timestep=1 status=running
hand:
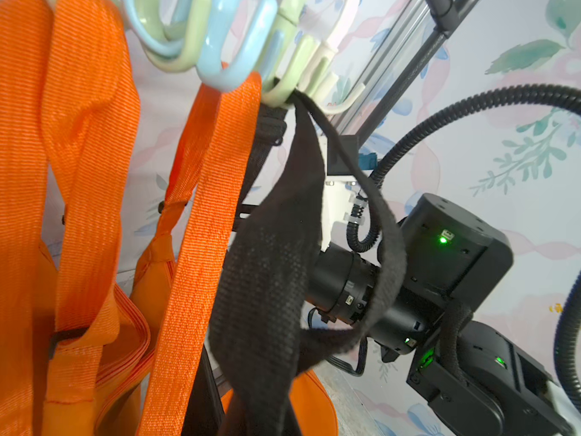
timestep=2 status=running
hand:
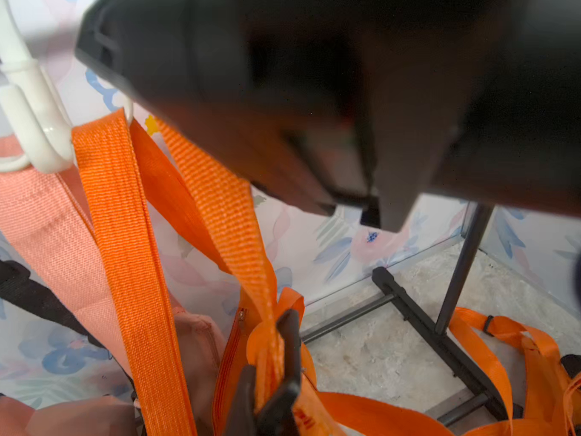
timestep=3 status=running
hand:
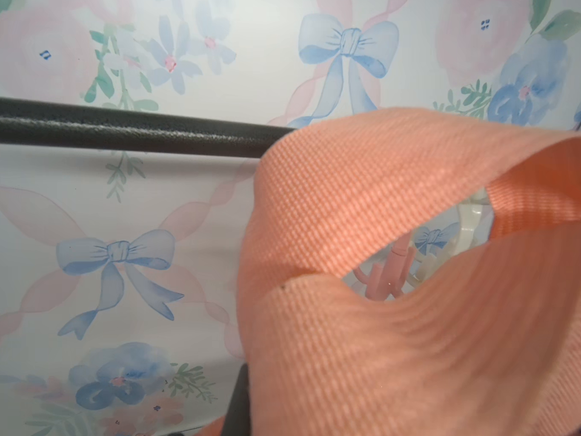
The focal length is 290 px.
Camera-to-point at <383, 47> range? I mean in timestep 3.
Around 38.9 cm.
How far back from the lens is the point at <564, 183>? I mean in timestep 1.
It's roughly 47.7 cm from the lens.
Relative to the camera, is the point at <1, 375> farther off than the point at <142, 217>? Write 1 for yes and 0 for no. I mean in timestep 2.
1
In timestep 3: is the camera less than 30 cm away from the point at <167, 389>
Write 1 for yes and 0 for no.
0
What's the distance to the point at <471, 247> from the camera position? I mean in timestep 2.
Estimated at 38.8 cm.
